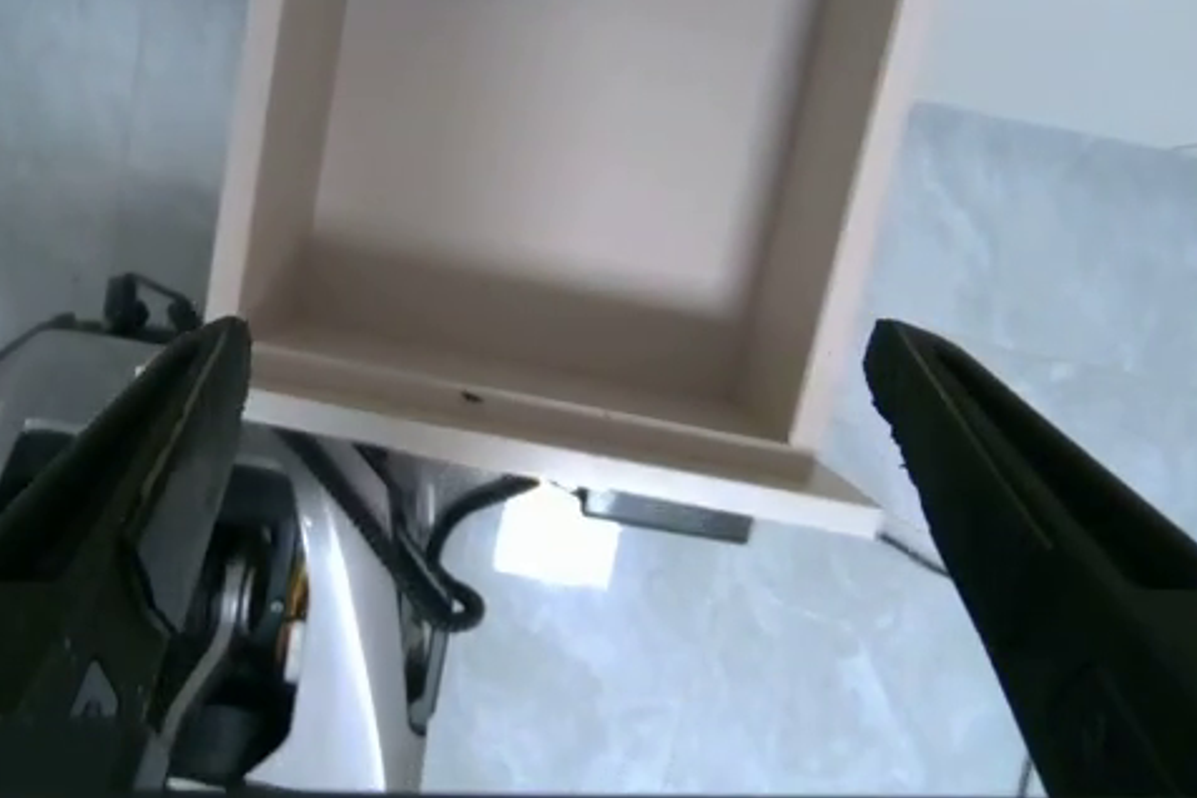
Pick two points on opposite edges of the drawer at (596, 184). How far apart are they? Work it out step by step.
Physical size ≈ 35.6 cm
Opposite edges: (232, 139), (877, 220)
Size in the image = √((877 - 232)² + (220 - 139)²) = 650 px
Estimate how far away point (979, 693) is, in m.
1.057
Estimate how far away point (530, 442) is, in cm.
43.8
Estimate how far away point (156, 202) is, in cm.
93.4
